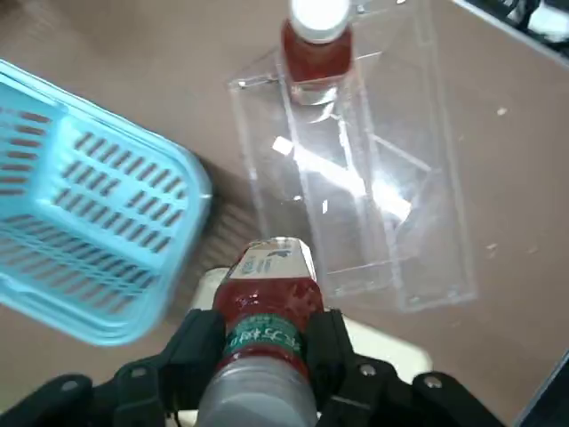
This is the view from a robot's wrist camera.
Seen from the camera, the spot at pixel column 444, row 197 lies at a depth of 50.8 centimetres.
From where the picture was taken, the spot at pixel column 280, row 136 is about 50.9 centimetres away.
The spot at pixel column 316, row 375 and the spot at pixel column 539, row 154 are 54.2 centimetres apart.
A straight line from the spot at pixel column 444, row 197 to the spot at pixel column 374, row 78 would be 20.1 centimetres long.
The spot at pixel column 527, row 304 and the spot at pixel column 368, row 192 are 30.0 centimetres apart.
Measured from the camera, the farther of the spot at pixel column 316, row 375 and the spot at pixel column 527, row 304 is the spot at pixel column 527, row 304.
